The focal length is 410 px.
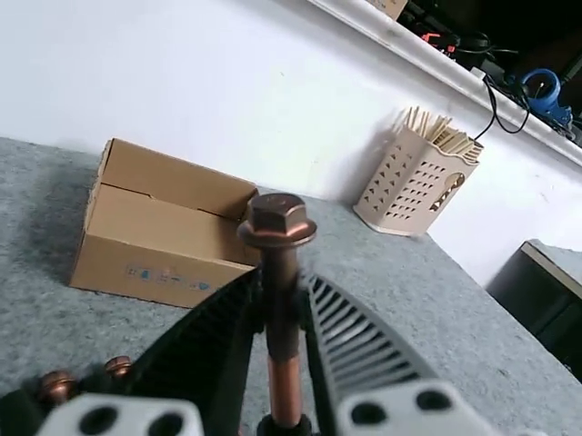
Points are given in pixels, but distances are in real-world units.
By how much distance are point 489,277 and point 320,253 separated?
816 millimetres

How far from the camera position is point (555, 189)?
3.324 feet

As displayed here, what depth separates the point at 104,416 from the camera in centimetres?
7.2

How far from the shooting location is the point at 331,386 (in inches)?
3.16

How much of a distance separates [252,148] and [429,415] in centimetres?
49.4

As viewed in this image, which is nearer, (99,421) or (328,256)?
(99,421)

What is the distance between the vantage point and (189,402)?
0.081 m

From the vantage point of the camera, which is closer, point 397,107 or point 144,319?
point 144,319

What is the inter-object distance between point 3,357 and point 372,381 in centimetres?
23.5

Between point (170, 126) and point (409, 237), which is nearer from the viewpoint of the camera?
point (170, 126)

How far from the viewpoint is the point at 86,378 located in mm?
241

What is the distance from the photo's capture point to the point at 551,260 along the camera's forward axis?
1127 mm

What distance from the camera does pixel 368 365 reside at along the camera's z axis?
8.4 centimetres

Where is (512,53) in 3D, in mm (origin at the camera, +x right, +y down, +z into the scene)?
(449, -335, 834)

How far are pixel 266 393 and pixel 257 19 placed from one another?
1.237 ft

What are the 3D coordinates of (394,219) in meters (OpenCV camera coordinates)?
(0.165, 0.002, 0.655)

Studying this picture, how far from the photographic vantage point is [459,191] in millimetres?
818

